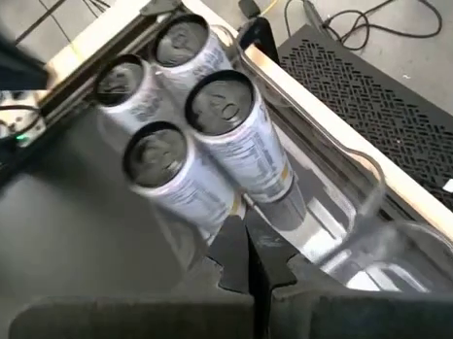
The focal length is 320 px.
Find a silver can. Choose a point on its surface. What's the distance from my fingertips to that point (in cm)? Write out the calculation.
Where the fingertips would meet: pixel (236, 229), depth ≈ 10.9 cm
Silver can: pixel (188, 53), depth ≈ 26.0 cm
Forward = object depth − fingertip depth = 26.0 − 10.9 = 15.1 cm
Right of the fingertips ≈ -2.6 cm
Down from the fingertips ≈ -12.0 cm
Total distance = √(forward² + right² + down²) = √(15.1² + (-2.6)² + (-12.0)²) = 19.5 cm
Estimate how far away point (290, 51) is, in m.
0.75
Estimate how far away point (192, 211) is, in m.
0.26
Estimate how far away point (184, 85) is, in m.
0.28
